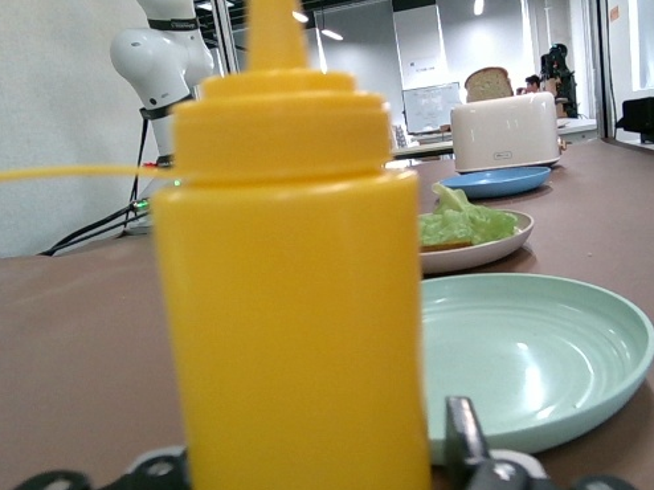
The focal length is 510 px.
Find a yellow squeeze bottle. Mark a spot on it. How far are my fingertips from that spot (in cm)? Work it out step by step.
Where the fingertips would meet: at (349, 419), depth ~ 16.4 cm
Yellow squeeze bottle: at (287, 233), depth ~ 7.7 cm
Ahead = object depth - fingertip depth = 7.7 - 16.4 = -8.7 cm
Right of the fingertips ~ -0.3 cm
Down from the fingertips ~ -6.0 cm
Total distance = sqrt(ahead**2 + right**2 + down**2) = sqrt((-8.7)**2 + (-0.3)**2 + (-6.0)**2) = 10.6 cm
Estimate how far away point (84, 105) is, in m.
1.23
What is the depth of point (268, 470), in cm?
8.6
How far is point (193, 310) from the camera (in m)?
0.08
